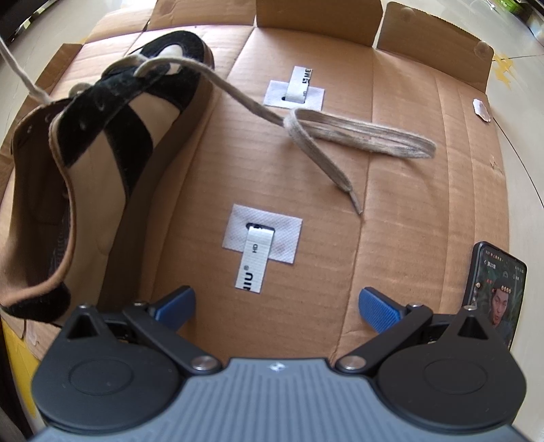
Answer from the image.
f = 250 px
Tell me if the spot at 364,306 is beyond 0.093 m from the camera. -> Yes.
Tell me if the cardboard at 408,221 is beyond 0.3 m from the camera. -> No.
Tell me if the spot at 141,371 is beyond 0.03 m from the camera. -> Yes.
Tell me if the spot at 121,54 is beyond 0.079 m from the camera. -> Yes.
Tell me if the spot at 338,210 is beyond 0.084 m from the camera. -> Yes.
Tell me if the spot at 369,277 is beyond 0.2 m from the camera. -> No.
